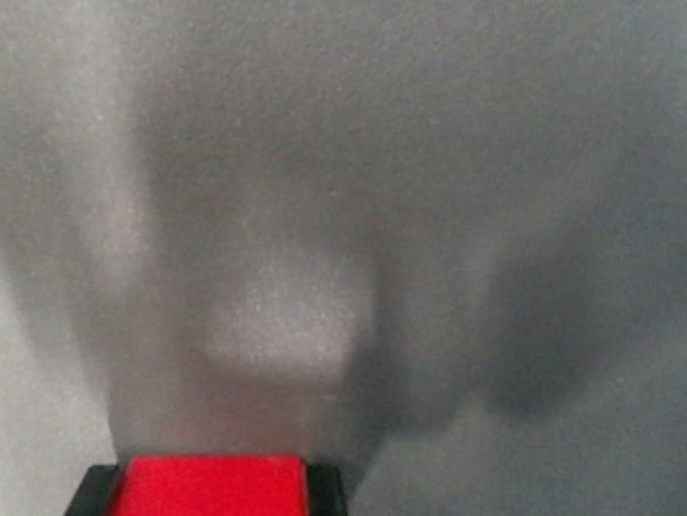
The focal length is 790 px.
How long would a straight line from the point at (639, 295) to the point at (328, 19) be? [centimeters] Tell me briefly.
Close to 7.4 centimeters.
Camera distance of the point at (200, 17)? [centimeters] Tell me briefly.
Looks like 12.5 centimeters.
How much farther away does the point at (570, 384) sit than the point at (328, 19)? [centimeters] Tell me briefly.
by 2.8 centimeters
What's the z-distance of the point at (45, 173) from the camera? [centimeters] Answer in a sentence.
That's 13.5 centimeters.
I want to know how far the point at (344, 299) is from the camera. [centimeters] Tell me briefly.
Maybe 14.6 centimeters.
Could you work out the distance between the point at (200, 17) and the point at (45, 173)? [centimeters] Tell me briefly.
Around 3.9 centimeters, point to point.
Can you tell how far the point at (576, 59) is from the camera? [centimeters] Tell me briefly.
About 13.0 centimeters from the camera.
